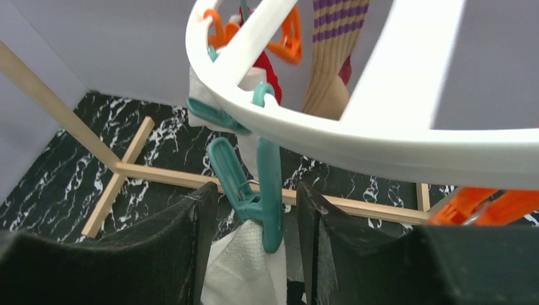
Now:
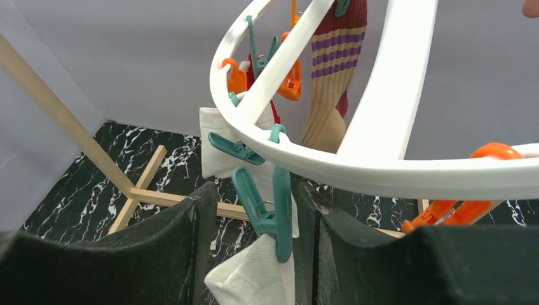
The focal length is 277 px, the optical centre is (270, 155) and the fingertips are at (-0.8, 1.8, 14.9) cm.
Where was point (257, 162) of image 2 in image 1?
[245, 132]
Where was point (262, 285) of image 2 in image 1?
[247, 278]
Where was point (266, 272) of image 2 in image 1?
[250, 264]
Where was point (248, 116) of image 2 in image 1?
[230, 75]
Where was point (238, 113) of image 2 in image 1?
[216, 70]
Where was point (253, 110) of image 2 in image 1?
[235, 67]
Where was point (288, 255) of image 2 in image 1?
[278, 244]
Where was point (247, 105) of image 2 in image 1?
[228, 61]
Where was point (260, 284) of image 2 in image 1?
[244, 277]
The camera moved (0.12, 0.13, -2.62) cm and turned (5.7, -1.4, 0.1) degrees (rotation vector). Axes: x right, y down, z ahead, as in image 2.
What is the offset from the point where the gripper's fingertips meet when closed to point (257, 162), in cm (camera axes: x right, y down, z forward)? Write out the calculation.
In image 1: (245, 132)
Lens distortion: small
Corrected for the turn = (245, 132) rotated by (-5.7, 1.4, -0.1) degrees = (252, 160)
Parallax in x = 252 - 257 = -5 px, too small to triangulate
Estimated depth: about 19.6 cm
Right of the camera = (x - centre x) * depth / focal length = (257 - 270) * 19.6 / 277 = -0.9 cm
Down from the camera = (y - centre y) * depth / focal length = (162 - 155) * 19.6 / 277 = 0.5 cm
Offset = (right, down, depth) - fingertips = (-0.9, 0.5, 19.6) - (-0.8, 1.8, 14.9) = (-0.1, -1.3, 4.7) cm
Is that point where the fingertips would close? no
